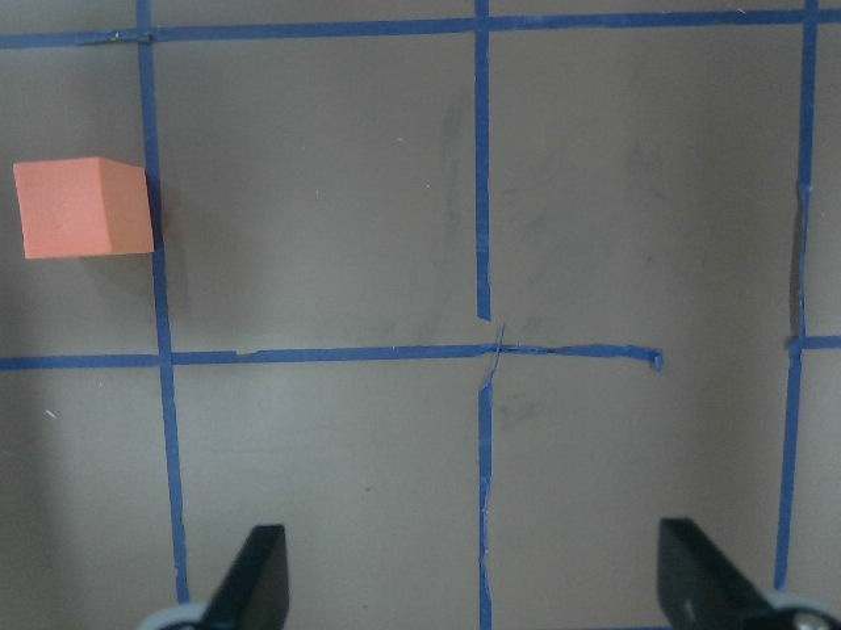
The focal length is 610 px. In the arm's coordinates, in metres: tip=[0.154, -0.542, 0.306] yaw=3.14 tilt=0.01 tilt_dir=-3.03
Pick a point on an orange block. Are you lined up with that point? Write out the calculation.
Orange block: at (86, 204)
Spot straight below the gripper: (436, 351)
Gap right in the image ~ -0.227 m
Gap up in the image ~ 0.112 m
Image right, in the arm's axes = (cos(yaw), sin(yaw)) = (cos(3.14), sin(3.14)) = (-1.000, 0.002)
Image up, in the arm's axes = (-sin(yaw), cos(yaw)) = (-0.002, -1.000)
Move = gap right * image right + gap up * image up = -0.227 * (-1.000, 0.002) + 0.112 * (-0.002, -1.000) = (0.227, -0.112) m
Target = tip + move = (0.154, -0.542) + (0.227, -0.112) = (0.381, -0.654) m
Distance to move = sqrt(0.227**2 + (-0.112)**2) = 0.253 m
Lined up (within 0.02 m)? 0.253 >= 0.02, so no
